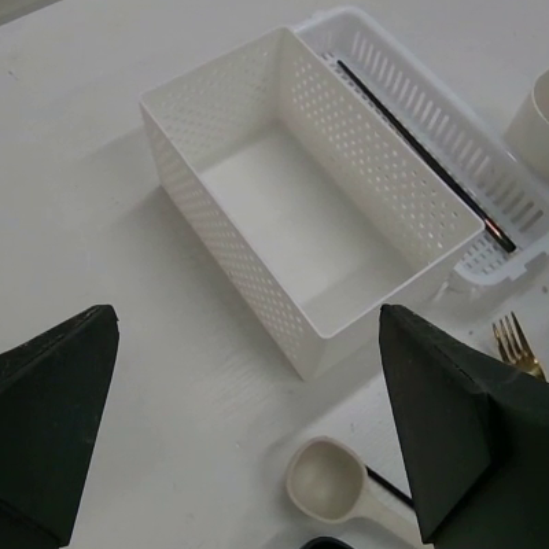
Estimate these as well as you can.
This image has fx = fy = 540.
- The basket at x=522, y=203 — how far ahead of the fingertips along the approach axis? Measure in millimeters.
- about 201 mm
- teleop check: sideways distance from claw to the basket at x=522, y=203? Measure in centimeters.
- right 19.9 cm
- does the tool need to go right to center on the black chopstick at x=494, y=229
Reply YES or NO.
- YES
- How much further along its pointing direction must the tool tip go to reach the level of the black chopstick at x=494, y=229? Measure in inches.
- about 7.7 in
